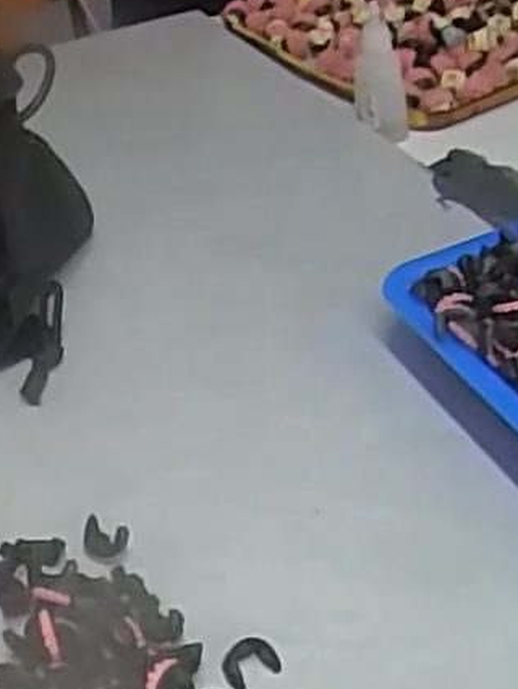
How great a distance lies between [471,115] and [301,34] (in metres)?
0.155

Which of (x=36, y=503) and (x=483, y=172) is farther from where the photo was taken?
(x=483, y=172)

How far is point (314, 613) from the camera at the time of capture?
0.989 feet

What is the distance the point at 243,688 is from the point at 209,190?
1.036ft

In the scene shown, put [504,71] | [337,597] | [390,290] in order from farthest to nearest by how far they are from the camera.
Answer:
[504,71], [390,290], [337,597]

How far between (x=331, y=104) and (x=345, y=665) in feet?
1.267

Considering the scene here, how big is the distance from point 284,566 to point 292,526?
17 mm

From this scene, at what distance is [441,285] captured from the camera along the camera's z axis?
0.373 metres

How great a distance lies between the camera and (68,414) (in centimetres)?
38.8

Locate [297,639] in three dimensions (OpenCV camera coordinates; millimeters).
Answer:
(12, 89, 294)

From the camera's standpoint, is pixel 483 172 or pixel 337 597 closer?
pixel 337 597

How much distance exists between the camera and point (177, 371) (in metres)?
0.406

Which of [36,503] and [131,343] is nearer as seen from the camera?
[36,503]

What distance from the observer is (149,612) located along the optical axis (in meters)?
0.298

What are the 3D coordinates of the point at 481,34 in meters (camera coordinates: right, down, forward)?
(0.138, -0.192, 0.589)

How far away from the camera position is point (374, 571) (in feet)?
1.023

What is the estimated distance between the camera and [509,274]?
367mm

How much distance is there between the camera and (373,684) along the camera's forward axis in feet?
0.916

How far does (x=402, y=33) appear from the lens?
61.9cm

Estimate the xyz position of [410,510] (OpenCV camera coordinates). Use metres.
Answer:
(0.052, 0.056, 0.330)

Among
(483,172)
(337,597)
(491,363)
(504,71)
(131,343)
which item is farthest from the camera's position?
(504,71)

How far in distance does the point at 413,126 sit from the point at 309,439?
0.258 meters

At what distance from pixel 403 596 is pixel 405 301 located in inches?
4.74
